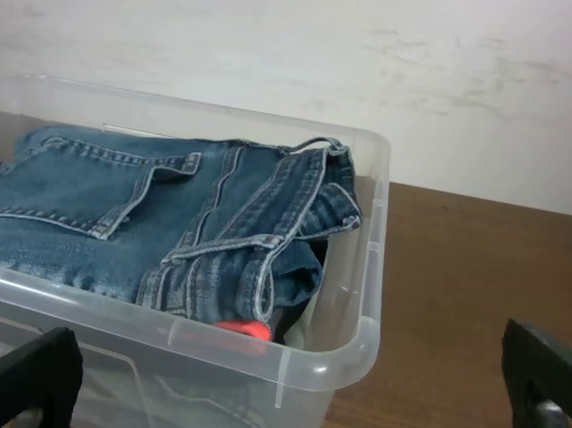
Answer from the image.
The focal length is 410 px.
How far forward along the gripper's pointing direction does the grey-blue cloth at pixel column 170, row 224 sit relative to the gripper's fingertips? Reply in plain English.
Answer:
Approximately 152 mm.
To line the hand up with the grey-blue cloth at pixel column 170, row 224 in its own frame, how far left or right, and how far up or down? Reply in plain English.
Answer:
Move 65 mm left and 48 mm down.
